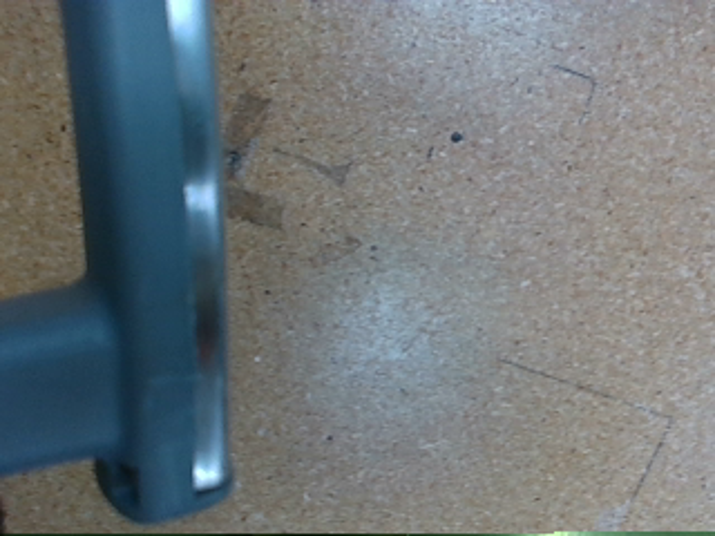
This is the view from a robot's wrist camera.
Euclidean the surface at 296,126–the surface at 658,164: 0.130 meters
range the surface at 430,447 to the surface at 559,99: 0.141 meters
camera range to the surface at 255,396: 0.266 meters
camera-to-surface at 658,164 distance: 0.247 meters
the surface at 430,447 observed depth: 0.271 meters
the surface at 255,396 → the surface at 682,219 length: 0.173 meters
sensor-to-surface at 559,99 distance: 0.242 meters
